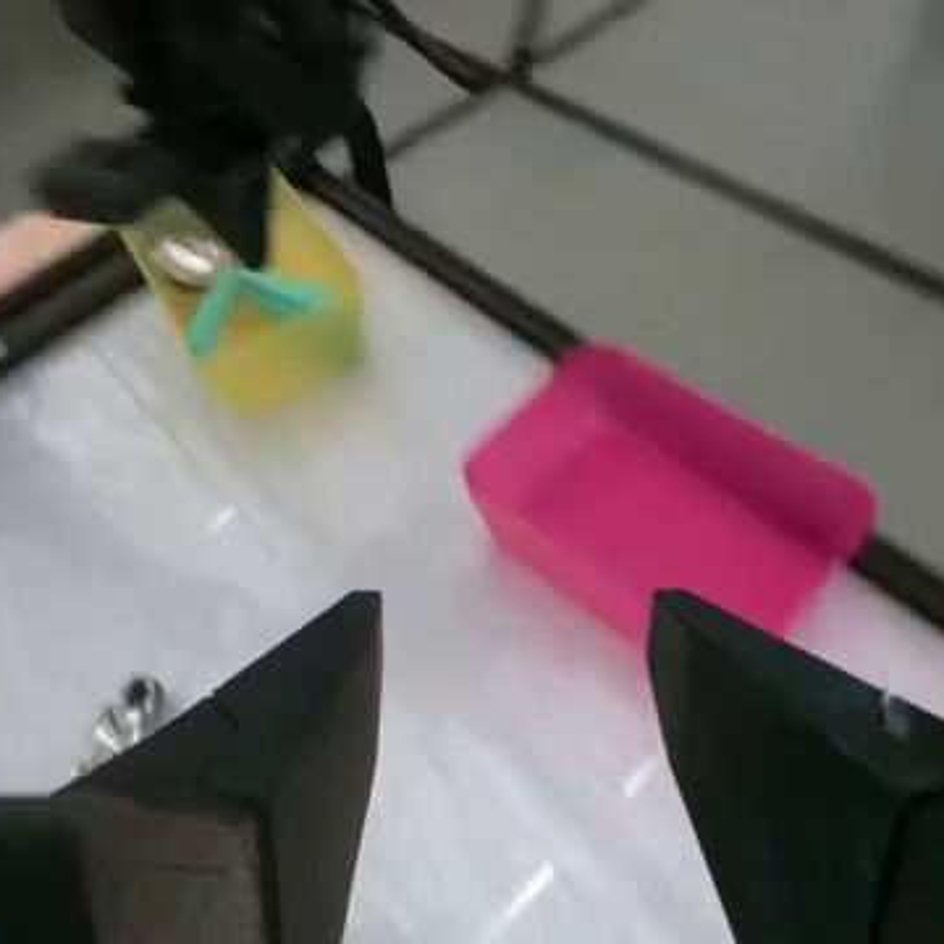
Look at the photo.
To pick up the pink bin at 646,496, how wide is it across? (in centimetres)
My estimate is 13.5 cm.
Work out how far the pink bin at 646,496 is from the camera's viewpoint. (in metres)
Maybe 0.512 m.
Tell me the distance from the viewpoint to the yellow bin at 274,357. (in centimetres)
The yellow bin at 274,357 sits about 56.4 cm away.
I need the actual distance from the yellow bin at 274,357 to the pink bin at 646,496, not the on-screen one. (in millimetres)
roughly 256 mm
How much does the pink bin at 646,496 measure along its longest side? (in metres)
Best guess, 0.191 m.
